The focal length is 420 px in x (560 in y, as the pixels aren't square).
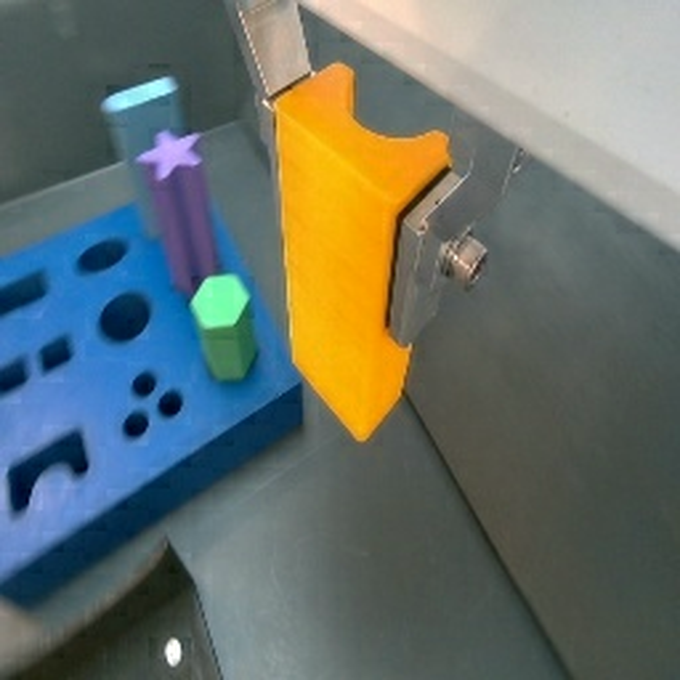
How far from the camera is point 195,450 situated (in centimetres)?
29.8

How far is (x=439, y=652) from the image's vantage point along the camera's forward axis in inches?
11.37

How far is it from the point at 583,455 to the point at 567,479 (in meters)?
0.017

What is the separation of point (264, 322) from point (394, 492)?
152mm

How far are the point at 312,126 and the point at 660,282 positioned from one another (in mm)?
264

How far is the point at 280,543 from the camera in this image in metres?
0.319

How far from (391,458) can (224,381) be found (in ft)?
0.487

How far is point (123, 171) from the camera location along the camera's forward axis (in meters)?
0.520

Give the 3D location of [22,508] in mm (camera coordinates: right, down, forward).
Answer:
(-216, 88, 287)

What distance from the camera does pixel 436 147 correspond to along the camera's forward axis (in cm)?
11.2

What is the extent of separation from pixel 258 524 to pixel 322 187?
0.254 meters

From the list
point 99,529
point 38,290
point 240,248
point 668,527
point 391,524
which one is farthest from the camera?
point 240,248

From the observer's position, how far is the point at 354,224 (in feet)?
0.384

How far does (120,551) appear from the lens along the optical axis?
0.311m

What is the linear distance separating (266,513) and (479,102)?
0.299 m

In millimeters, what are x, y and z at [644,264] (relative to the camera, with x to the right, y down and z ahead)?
(207, -38, 272)

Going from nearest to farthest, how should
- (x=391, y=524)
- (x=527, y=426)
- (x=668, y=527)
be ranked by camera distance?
(x=668, y=527) < (x=527, y=426) < (x=391, y=524)

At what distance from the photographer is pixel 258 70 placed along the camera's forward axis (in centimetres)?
12.0

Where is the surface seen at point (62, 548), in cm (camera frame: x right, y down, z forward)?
(-17.9, 10.4, 27.3)

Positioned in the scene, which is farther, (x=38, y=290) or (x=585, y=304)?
(x=38, y=290)

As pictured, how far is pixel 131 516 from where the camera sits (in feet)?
0.977

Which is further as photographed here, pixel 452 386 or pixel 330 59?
pixel 330 59

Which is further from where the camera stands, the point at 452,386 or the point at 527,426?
the point at 452,386
